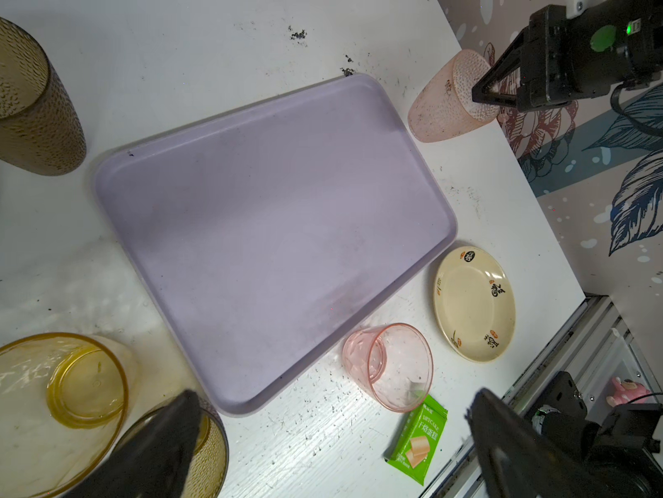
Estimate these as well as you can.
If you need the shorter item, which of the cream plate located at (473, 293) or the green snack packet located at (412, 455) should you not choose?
the cream plate

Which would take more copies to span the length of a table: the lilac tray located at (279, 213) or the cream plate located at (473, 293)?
the cream plate

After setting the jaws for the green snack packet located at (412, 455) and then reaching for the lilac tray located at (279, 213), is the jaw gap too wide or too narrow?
too narrow

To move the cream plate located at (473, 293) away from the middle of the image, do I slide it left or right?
right

